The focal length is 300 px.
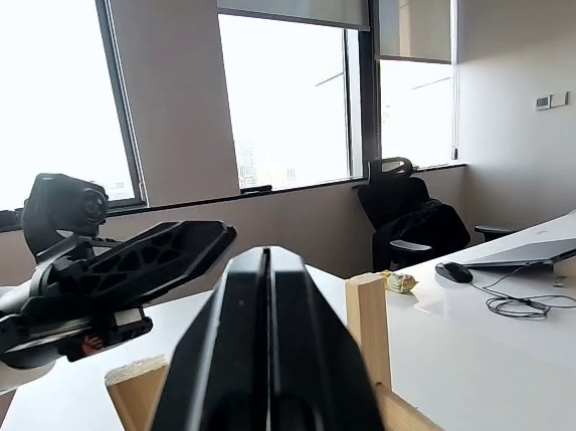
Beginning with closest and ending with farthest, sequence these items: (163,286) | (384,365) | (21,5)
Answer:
(163,286)
(384,365)
(21,5)

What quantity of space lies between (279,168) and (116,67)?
930 mm

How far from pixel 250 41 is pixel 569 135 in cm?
186.1

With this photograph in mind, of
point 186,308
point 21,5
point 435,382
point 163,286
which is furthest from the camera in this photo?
point 21,5

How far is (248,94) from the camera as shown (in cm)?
172.3

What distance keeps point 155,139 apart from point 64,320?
1379mm

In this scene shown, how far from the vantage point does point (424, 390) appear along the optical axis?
43.7 cm

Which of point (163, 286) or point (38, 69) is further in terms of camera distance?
point (38, 69)

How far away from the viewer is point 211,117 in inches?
58.87

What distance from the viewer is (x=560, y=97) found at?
6.043 feet

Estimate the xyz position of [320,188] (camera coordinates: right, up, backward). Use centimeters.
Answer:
(18.3, 15.4, -177.4)

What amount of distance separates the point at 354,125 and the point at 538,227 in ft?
3.94

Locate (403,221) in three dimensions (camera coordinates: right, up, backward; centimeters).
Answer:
(62.4, -3.5, -167.8)

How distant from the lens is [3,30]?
1.20 metres

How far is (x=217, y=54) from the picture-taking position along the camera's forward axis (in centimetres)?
148.6

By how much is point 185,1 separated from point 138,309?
63.65 inches

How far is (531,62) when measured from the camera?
1.94m

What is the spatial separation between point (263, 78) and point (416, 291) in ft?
4.76

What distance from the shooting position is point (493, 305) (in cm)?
66.6

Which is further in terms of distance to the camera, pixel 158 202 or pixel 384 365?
pixel 158 202

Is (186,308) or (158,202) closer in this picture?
(186,308)

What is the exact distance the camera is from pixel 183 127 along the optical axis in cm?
144.1

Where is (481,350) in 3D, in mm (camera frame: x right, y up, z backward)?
(331, -231, -521)
